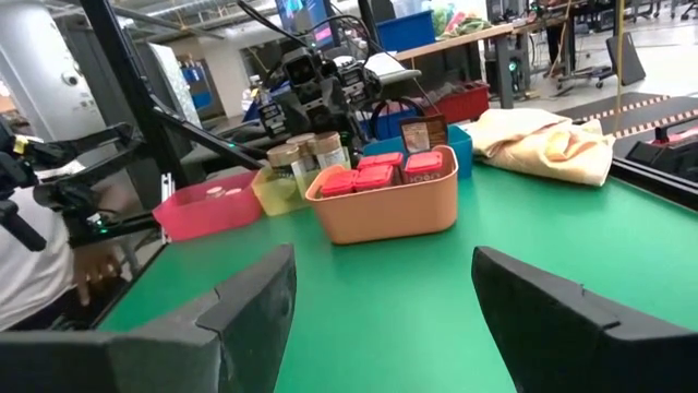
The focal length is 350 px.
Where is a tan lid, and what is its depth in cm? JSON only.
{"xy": [281, 154], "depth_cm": 61.5}
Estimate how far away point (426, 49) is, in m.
2.336
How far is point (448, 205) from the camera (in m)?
0.440
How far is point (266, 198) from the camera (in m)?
0.639
